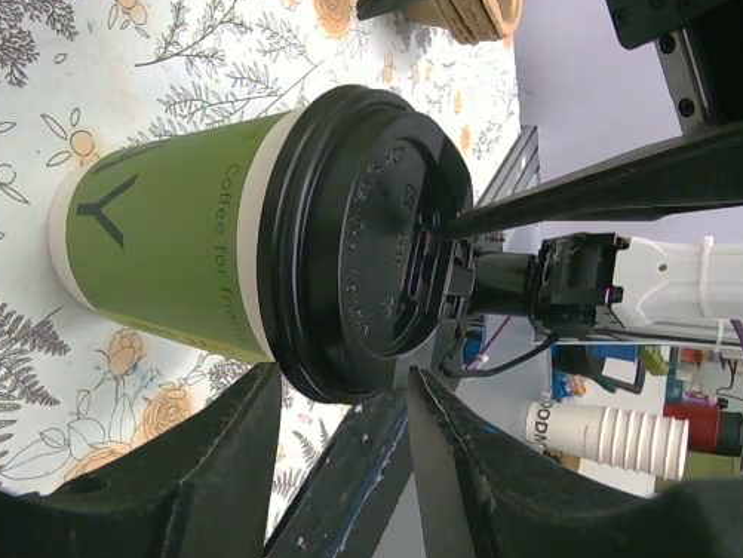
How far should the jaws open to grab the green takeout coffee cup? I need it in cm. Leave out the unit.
7.2
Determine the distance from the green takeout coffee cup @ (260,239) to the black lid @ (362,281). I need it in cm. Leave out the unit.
2.8
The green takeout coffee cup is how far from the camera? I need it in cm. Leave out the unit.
13.6
